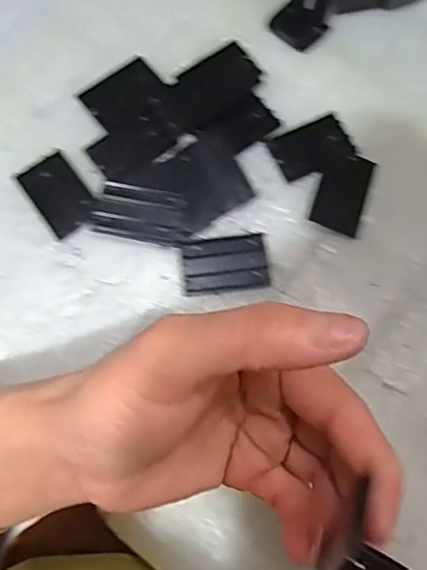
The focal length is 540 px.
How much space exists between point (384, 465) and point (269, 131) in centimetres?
25.6

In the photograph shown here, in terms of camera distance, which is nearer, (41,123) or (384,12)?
(41,123)

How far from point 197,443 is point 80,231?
18.0 cm

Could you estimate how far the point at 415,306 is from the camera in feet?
1.107

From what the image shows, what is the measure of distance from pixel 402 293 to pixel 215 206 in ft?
0.424

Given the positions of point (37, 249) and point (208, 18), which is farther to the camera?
point (208, 18)

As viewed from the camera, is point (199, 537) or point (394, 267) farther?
point (394, 267)

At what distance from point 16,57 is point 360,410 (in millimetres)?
324

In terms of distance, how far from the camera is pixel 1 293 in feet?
1.064

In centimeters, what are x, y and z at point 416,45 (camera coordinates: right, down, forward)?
(14.7, -17.3, 38.5)

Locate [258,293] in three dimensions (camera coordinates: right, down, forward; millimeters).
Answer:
(28, 5, 334)

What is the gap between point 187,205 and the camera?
34.1cm

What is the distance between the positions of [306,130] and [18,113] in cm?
19.4

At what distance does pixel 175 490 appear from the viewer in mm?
203

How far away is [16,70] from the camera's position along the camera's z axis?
13.96 inches

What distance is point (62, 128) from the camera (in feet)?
1.150

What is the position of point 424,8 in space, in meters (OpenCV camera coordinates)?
(0.155, -0.203, 0.391)

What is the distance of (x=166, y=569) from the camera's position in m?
0.297

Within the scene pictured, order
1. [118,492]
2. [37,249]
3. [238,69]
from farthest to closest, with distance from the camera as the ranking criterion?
1. [238,69]
2. [37,249]
3. [118,492]

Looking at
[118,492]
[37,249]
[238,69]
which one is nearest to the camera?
[118,492]

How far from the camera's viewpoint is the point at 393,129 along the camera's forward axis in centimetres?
36.8

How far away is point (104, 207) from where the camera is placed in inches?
13.24

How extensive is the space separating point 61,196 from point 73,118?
0.056 metres
